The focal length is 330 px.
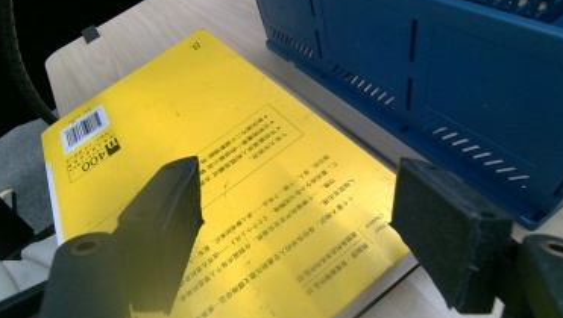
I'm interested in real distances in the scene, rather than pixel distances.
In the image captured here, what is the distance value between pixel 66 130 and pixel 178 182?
18.6cm

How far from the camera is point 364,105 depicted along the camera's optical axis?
0.770 feet

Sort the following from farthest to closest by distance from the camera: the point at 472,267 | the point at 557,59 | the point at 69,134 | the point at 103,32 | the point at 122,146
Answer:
1. the point at 103,32
2. the point at 69,134
3. the point at 122,146
4. the point at 557,59
5. the point at 472,267

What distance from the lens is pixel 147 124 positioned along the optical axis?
20.3cm

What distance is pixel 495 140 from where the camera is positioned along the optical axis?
0.527 ft

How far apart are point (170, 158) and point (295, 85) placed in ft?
0.433

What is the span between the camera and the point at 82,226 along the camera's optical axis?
0.550 feet

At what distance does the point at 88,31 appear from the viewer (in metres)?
0.456

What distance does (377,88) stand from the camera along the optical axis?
218mm

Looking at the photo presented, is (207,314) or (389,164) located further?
(389,164)

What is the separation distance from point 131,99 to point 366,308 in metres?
0.194

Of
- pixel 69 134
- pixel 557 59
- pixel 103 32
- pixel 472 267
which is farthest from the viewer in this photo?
pixel 103 32

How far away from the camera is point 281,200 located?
5.91 inches

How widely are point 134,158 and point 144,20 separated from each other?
318 millimetres

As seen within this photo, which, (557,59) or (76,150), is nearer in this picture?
(557,59)

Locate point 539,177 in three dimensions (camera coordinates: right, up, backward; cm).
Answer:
(11.6, -0.9, -15.3)

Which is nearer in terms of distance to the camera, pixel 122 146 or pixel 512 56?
pixel 512 56

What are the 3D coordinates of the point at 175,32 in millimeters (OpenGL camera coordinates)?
(-126, 150, -385)

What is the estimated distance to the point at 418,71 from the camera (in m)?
0.176

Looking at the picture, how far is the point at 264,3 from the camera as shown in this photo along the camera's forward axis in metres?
0.274

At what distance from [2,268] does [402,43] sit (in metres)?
0.361

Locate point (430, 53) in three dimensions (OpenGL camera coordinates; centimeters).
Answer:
(7.1, 5.1, -16.1)

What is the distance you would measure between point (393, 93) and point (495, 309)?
0.404ft
